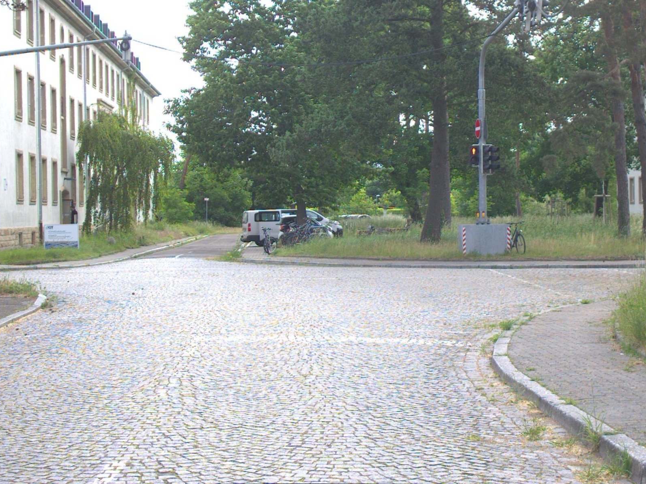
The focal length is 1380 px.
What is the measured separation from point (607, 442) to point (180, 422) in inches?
123

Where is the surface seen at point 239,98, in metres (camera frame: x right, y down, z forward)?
(-3.81, -6.48, 62.88)

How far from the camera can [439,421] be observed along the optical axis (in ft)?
33.6

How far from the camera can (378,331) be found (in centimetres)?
1780

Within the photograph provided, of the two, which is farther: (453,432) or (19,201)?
(19,201)

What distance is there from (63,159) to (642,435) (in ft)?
193

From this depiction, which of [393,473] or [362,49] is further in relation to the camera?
[362,49]

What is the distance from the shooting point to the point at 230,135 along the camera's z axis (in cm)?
6190

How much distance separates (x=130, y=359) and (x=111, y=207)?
57.9 metres

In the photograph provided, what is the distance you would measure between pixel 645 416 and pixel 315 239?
4513cm

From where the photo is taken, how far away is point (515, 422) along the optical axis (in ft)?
33.8

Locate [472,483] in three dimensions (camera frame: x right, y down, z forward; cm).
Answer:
(85, 136, 785)

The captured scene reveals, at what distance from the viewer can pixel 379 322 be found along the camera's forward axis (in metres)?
19.1

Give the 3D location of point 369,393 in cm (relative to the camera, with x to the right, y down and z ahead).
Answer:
(40, 128, 1177)

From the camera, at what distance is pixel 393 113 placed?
45168 millimetres

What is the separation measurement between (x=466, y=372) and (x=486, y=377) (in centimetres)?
47

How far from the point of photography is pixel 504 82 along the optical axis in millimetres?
43981

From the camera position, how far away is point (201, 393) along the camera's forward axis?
1155cm

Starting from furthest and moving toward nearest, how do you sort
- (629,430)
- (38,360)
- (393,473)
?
(38,360), (629,430), (393,473)

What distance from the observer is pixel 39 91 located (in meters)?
59.7

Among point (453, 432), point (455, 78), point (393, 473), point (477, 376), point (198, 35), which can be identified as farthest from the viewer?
point (198, 35)

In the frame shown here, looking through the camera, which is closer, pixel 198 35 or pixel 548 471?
pixel 548 471

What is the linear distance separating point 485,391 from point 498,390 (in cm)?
17
